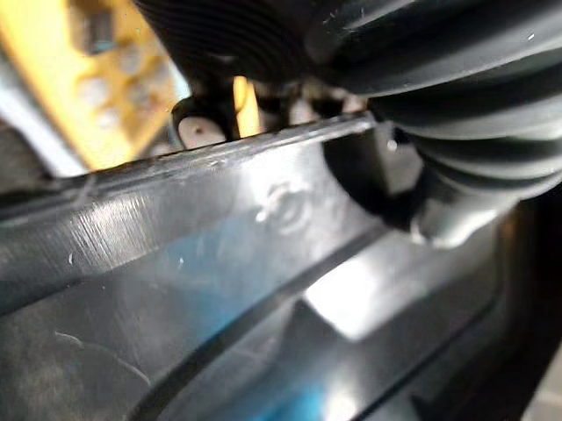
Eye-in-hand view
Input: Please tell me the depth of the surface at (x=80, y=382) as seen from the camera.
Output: 67 millimetres
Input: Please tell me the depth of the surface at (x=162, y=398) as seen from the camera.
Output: 80 millimetres
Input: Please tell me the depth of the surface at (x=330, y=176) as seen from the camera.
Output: 96 millimetres
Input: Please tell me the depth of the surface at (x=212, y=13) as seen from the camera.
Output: 70 millimetres
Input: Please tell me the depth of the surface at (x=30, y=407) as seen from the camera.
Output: 61 millimetres
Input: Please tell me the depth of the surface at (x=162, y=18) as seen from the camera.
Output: 80 millimetres
